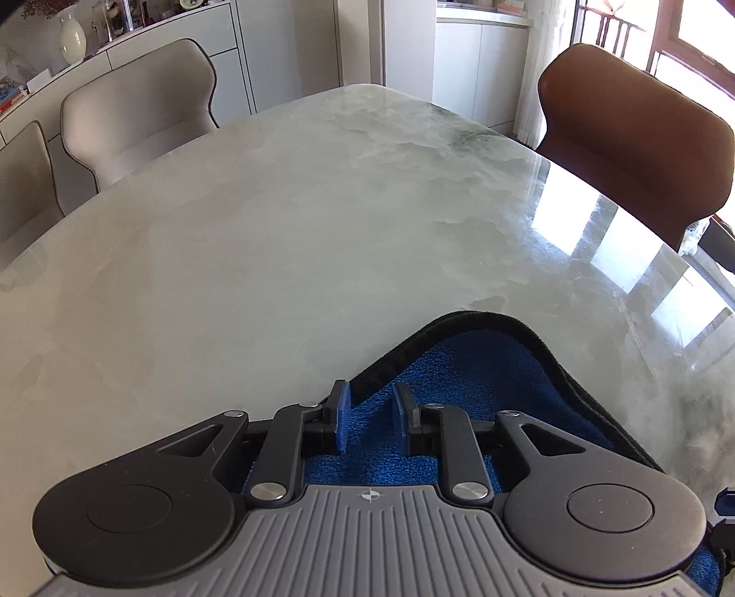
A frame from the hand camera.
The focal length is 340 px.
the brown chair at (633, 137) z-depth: 46.2 centimetres
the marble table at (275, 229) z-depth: 26.2 centimetres
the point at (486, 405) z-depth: 16.7 centimetres
